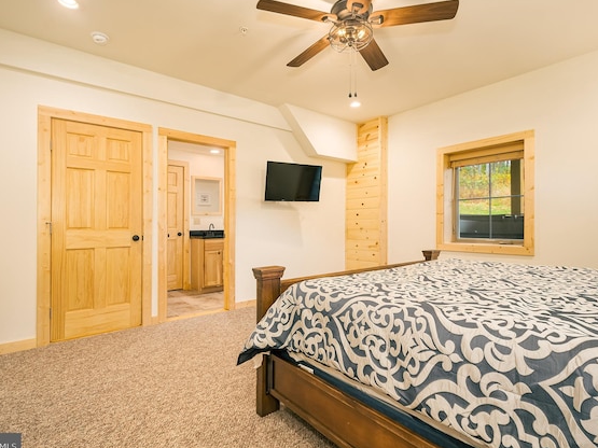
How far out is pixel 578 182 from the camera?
3.01 meters

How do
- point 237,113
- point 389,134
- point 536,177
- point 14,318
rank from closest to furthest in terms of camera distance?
point 14,318, point 536,177, point 237,113, point 389,134

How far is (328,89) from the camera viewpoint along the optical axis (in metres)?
3.66

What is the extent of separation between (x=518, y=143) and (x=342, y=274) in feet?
9.43

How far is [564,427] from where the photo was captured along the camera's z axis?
30.1 inches

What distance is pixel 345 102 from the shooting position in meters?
4.03

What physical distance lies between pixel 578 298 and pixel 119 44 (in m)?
3.71

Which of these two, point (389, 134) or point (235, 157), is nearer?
point (235, 157)

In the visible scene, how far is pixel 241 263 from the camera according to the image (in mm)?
3928

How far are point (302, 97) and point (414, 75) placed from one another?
132 cm

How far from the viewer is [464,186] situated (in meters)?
4.04

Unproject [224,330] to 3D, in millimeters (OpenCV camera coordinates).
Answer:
(-770, 1093, 3115)

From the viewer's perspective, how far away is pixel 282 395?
1.59 meters

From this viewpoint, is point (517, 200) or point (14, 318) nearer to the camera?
point (14, 318)

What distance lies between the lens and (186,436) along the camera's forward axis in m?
1.55

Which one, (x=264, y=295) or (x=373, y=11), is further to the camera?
(x=373, y=11)

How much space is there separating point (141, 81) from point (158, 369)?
2.81m

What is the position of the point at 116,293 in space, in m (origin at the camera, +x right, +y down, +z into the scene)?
(-1.86, 0.71, 3.05)

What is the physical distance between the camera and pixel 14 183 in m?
2.56

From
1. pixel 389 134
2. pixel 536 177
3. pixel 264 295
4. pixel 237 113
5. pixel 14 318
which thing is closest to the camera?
pixel 264 295

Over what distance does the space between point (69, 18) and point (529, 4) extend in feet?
11.4

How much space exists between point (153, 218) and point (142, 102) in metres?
1.23

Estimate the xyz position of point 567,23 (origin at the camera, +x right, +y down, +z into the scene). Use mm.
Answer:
(2119, -1590, 2488)
